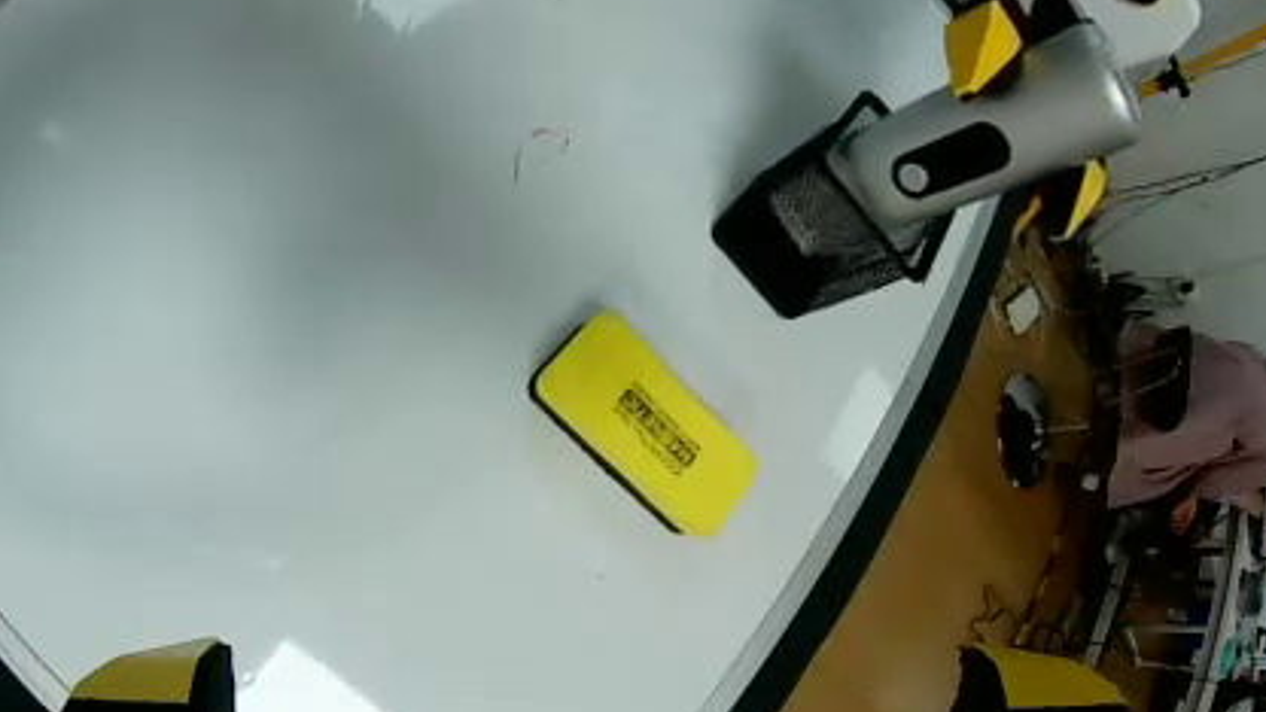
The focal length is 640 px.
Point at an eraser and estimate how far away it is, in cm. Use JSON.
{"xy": [649, 430], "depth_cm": 28.3}
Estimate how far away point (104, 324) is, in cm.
21.8
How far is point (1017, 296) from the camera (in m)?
1.788
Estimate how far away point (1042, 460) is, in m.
1.715
